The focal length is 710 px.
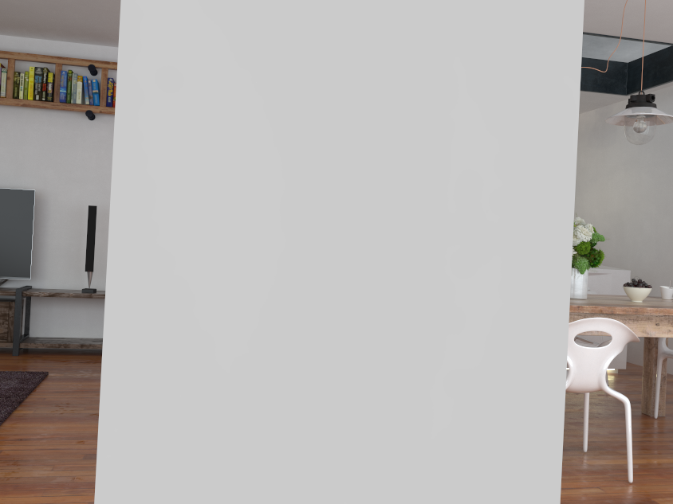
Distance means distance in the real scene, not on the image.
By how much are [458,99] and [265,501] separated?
74 centimetres

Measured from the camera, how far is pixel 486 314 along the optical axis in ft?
4.03

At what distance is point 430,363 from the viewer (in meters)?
1.21

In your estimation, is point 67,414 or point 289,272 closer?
point 289,272

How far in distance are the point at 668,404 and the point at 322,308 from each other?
4.34m

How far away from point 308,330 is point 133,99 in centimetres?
46

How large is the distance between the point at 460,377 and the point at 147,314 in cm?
53

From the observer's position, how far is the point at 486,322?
4.03ft

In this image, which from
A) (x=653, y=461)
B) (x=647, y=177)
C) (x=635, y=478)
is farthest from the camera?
(x=647, y=177)

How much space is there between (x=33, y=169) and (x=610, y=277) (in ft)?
15.7

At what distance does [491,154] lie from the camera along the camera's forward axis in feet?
4.02

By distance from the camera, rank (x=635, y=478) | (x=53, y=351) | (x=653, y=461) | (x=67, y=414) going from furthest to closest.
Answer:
(x=53, y=351)
(x=67, y=414)
(x=653, y=461)
(x=635, y=478)

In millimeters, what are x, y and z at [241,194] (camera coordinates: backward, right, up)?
(-1132, -153, 92)

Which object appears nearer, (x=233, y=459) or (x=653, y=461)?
(x=233, y=459)

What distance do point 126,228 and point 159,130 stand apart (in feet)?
0.53

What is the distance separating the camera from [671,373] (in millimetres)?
6047

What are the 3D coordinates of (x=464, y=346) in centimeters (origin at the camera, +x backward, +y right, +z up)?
(-122, 22, -16)

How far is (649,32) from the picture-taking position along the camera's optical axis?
475cm

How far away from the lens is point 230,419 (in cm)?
114

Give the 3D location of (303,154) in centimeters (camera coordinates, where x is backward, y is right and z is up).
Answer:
(-115, -5, 16)

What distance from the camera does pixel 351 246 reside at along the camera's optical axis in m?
1.17

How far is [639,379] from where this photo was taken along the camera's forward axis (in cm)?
571

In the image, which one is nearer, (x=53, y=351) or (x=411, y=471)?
(x=411, y=471)
